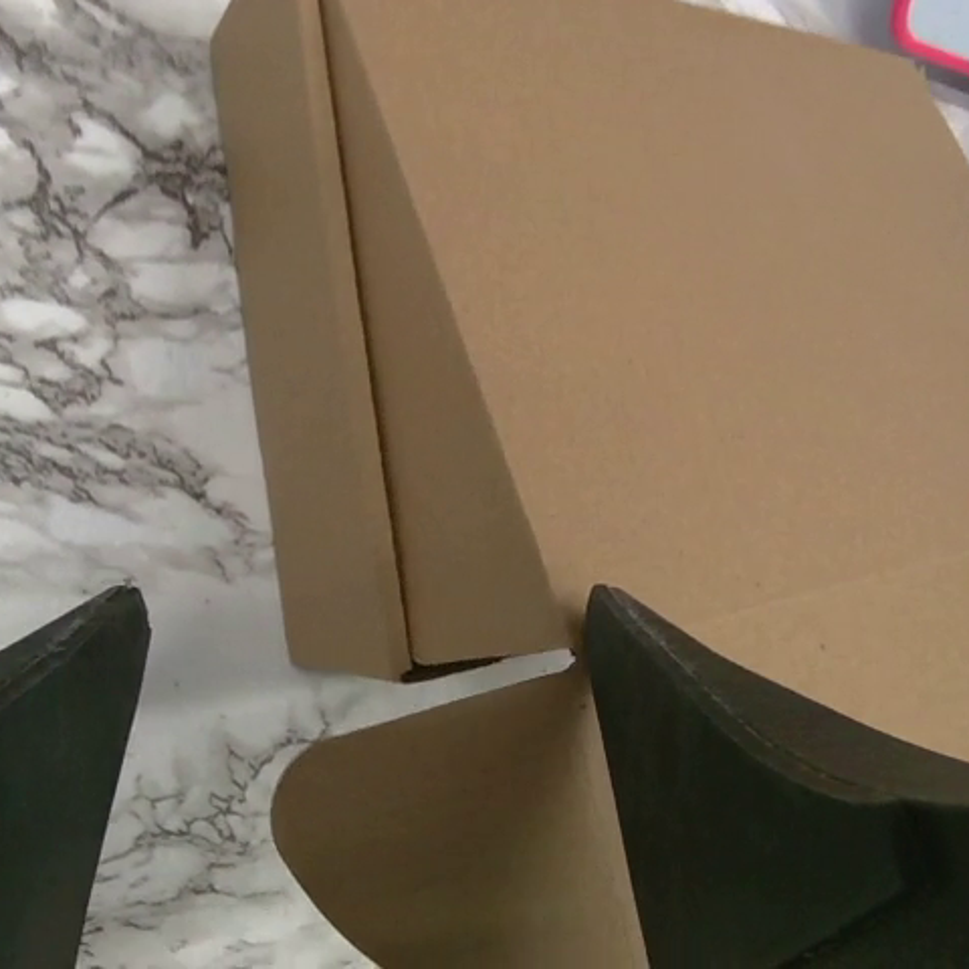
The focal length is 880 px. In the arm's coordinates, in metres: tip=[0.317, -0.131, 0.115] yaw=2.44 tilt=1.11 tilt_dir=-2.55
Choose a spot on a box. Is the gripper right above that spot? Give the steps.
Box: at (663, 362)
Spot straight below the gripper: (194, 620)
Error right in the picture: about 0.074 m
Error up in the picture: about 0.055 m
Picture right, in the arm's axes = (cos(yaw), sin(yaw)) = (cos(2.44), sin(2.44)) = (-0.764, 0.645)
Picture up, in the arm's axes = (-sin(yaw), cos(yaw)) = (-0.645, -0.764)
Move = error right * picture right + error up * picture up = 0.074 * (-0.764, 0.645) + 0.055 * (-0.645, -0.764) = (-0.092, 0.006) m
Target = tip + move = (0.317, -0.131) + (-0.092, 0.006) = (0.225, -0.125) m
Length of the move = sqrt((-0.092)^2 + 0.006^2) = 0.092 m
Lined up (within 0.02 m)? 0.092 >= 0.02, so no
